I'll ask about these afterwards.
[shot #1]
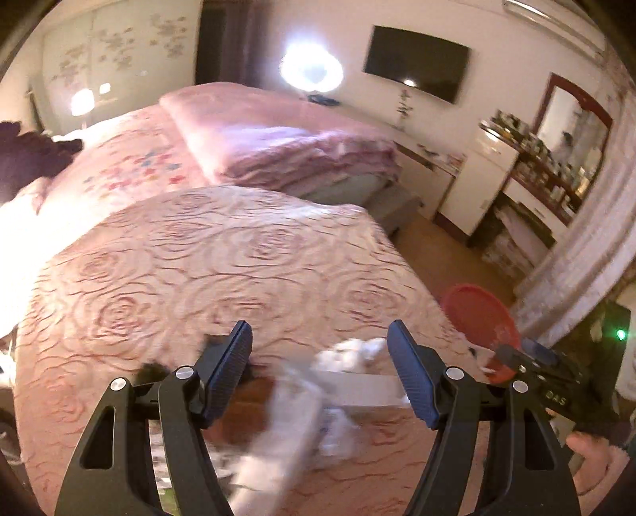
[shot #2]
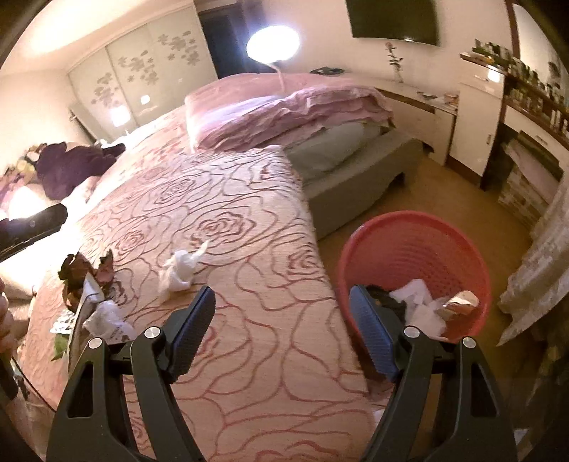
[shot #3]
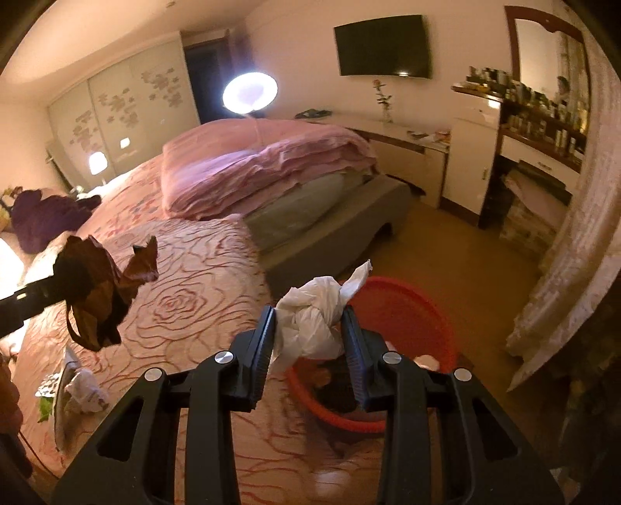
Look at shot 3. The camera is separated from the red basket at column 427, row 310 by 29 cm.
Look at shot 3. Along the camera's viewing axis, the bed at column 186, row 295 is 29 cm out.
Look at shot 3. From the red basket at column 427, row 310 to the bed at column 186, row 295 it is 32 cm.
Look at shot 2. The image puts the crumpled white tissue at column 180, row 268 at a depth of 20 cm.
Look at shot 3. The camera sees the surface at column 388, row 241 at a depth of 119 cm.
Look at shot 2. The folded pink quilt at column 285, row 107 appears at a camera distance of 67 cm.
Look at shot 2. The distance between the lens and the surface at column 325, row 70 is 186 cm.
